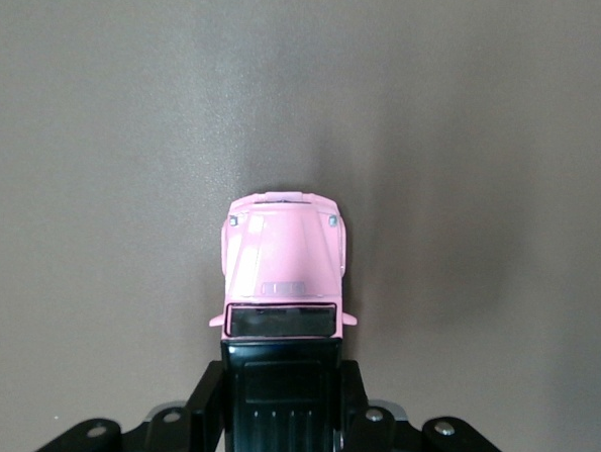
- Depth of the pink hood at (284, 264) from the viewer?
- 0.149 m
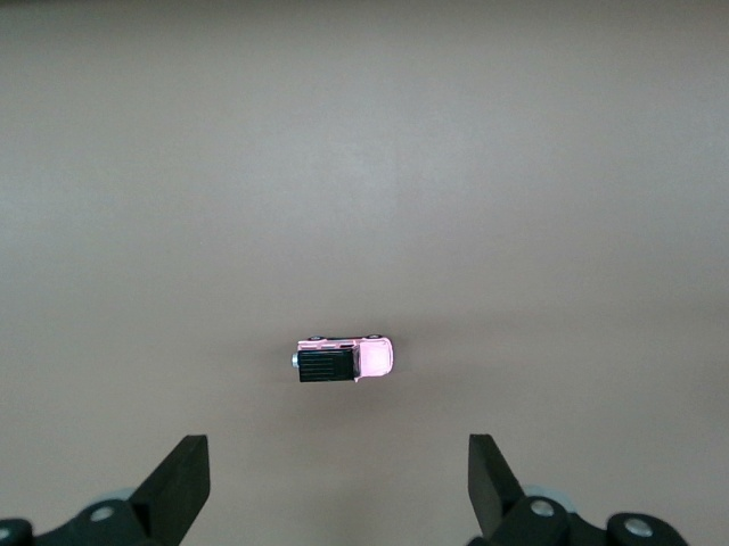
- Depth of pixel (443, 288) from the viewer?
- 0.598 m
